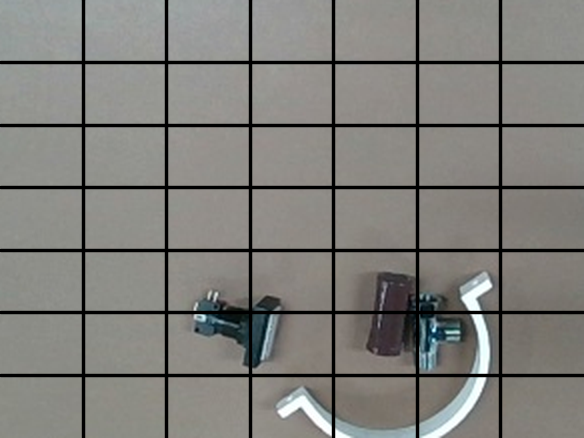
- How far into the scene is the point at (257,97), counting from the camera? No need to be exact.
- ~0.60 meters
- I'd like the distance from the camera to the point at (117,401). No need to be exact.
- ~0.65 meters
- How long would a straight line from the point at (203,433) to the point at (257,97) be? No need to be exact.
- ~0.28 meters
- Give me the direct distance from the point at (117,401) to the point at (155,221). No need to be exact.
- ~0.15 meters
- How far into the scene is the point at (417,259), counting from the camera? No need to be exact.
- ~0.61 meters
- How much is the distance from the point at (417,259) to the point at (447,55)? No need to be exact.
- ~0.16 meters
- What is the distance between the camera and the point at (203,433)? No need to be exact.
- ~0.65 meters
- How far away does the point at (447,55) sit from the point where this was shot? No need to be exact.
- ~0.58 meters
